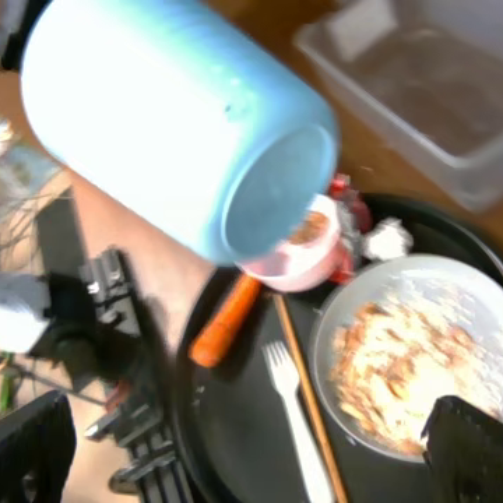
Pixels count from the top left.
Question: If the thin wooden chopstick @ [310, 398] drifted to the right in the image and the carrot @ [214, 341] didn't move, would the two get closer horizontally?
Options: no | yes
Answer: no

Question: For someone opposite the camera, to bring the carrot @ [214, 341] closer to the thin wooden chopstick @ [310, 398], should I say move it to your left or right?
Options: left | right
Answer: left

